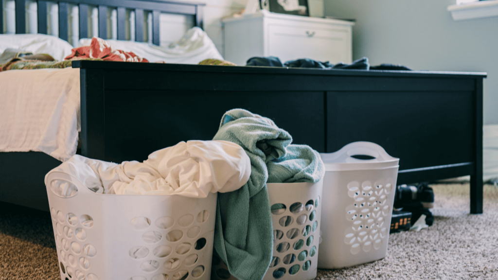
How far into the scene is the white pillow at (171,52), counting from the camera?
Looks like 4.05 meters.
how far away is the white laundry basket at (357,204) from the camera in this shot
Roughly 2.29 meters from the viewpoint.
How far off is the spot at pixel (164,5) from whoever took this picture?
I'd say 4.35 meters.
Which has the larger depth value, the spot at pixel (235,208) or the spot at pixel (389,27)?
The spot at pixel (389,27) is the more distant one.
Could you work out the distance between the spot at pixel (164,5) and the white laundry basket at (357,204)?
Estimated: 2.49 meters.
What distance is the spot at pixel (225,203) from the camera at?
Around 2.03 meters.
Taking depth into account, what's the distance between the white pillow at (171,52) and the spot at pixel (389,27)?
1.65 meters
